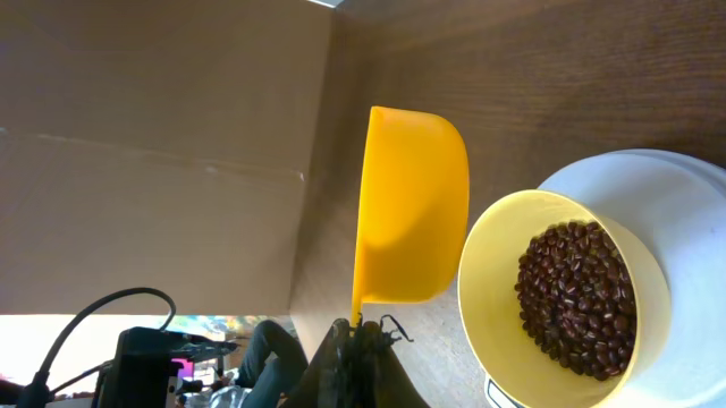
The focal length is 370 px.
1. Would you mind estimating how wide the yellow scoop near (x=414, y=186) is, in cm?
roughly 2.9 cm
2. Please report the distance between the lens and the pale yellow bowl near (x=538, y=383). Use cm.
roughly 21.4 cm
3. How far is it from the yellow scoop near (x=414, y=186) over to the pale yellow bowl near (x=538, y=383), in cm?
roughly 18.5 cm
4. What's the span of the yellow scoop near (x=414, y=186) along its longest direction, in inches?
roughly 2.2 in
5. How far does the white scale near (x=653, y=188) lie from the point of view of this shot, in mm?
roughly 191 mm
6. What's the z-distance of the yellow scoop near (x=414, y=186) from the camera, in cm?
roughly 9.6 cm
